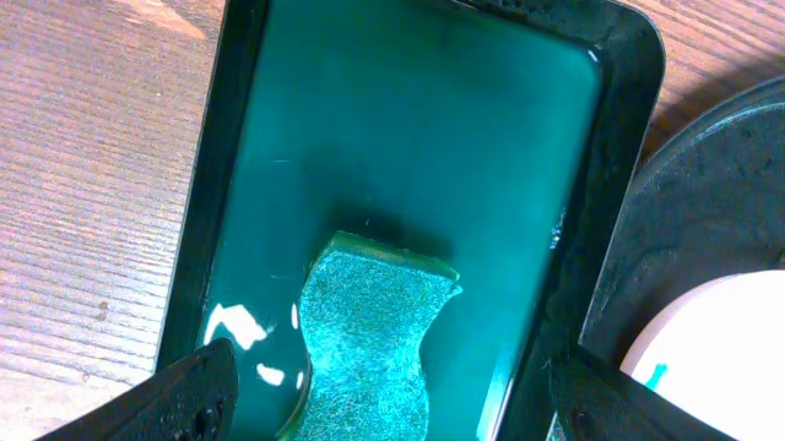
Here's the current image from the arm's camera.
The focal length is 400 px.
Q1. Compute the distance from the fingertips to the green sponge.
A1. The green sponge is 9.2 cm away.

